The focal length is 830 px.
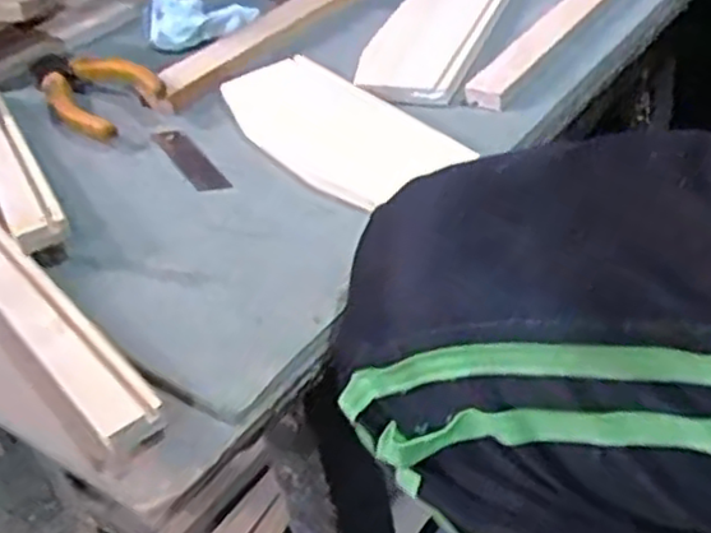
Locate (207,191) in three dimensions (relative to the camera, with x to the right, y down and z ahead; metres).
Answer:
(-0.079, -0.040, 0.446)

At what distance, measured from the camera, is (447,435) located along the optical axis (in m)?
0.28

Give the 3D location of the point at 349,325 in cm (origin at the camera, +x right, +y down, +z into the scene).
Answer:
(-0.2, 2.4, 33.3)

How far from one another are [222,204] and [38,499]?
1.978ft

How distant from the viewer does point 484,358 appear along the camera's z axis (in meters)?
0.28

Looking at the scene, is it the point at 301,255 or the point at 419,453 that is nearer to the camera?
the point at 419,453

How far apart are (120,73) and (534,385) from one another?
0.39 meters

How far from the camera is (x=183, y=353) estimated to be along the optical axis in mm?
348

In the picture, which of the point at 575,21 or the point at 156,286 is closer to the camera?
the point at 156,286

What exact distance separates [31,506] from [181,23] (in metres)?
0.57

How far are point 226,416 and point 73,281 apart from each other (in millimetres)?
121

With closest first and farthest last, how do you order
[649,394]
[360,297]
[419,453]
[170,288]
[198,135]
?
[649,394] < [419,453] < [360,297] < [170,288] < [198,135]

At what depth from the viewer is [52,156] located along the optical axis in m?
0.48

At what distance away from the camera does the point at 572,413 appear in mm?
269

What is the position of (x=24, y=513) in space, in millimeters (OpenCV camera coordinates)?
(-348, 261, 893)

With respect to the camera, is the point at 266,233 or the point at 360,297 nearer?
the point at 360,297

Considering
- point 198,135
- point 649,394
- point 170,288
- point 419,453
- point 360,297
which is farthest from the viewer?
point 198,135

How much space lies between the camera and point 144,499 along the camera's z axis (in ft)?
0.98

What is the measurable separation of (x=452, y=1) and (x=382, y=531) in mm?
359

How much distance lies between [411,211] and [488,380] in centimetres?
8.4

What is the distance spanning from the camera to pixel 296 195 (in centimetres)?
42.1

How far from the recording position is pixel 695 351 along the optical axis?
255mm

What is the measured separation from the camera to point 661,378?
0.26 meters
